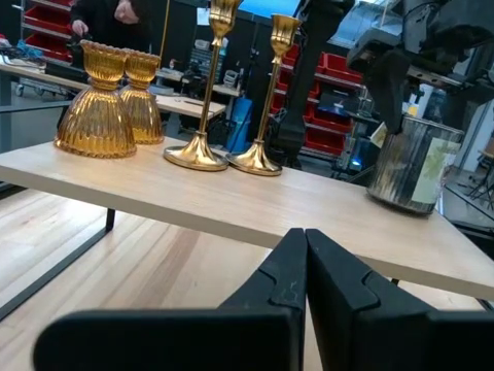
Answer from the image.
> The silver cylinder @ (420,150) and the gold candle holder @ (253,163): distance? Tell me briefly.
Best guess: 17.2 centimeters.
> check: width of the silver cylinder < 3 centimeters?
no
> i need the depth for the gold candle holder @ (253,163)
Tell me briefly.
About 36.8 centimeters.
